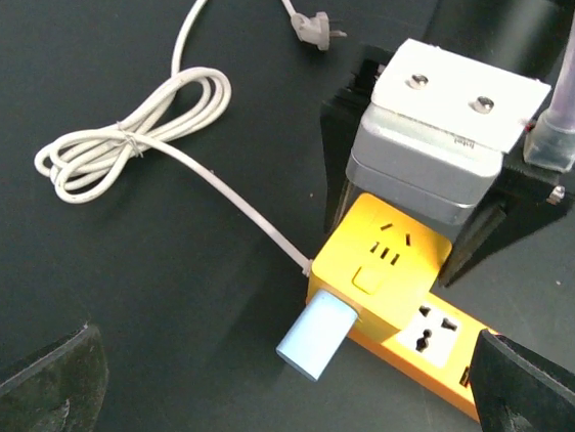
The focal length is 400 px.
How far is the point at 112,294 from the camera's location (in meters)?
0.295

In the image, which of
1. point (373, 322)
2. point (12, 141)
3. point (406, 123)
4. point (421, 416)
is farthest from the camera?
point (12, 141)

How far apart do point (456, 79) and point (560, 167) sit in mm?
40

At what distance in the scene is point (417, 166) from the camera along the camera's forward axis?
116mm

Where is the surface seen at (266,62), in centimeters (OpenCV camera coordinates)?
(-2.1, -15.3, 40.1)

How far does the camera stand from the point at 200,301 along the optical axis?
11.58 inches

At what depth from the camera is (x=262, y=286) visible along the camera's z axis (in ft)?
0.984

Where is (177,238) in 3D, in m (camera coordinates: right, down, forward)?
(-0.087, 0.017, 0.316)

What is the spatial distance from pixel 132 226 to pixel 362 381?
20.9cm

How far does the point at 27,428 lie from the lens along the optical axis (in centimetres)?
6.8

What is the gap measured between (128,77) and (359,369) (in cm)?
33.6

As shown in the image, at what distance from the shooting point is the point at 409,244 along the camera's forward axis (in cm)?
22.1

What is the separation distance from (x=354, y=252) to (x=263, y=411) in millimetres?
129

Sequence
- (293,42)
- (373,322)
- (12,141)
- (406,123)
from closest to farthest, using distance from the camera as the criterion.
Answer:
(406,123), (373,322), (12,141), (293,42)

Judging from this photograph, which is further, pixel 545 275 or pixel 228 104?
pixel 228 104

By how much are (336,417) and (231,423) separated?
68 millimetres

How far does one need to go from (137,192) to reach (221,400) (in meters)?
0.177

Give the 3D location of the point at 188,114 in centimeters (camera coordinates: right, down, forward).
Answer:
(-8.8, -9.1, 35.8)

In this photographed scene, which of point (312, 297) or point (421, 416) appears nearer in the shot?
point (312, 297)

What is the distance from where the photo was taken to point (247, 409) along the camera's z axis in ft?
0.863

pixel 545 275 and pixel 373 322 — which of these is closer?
pixel 373 322

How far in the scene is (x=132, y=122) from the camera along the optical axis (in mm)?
337

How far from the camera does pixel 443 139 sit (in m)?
0.114
